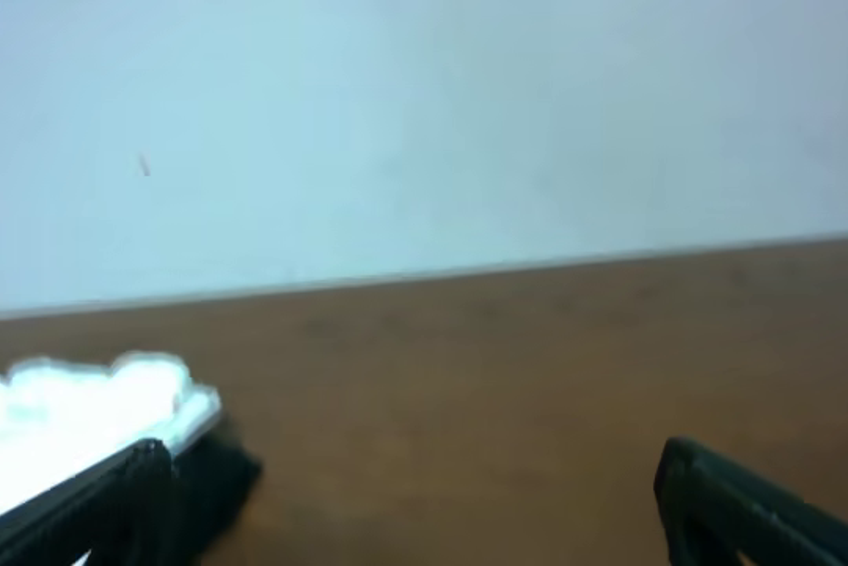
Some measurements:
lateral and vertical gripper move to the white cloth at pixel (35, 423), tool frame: 9.2 inches left and 5.7 inches down
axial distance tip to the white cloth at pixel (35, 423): 6.9 inches
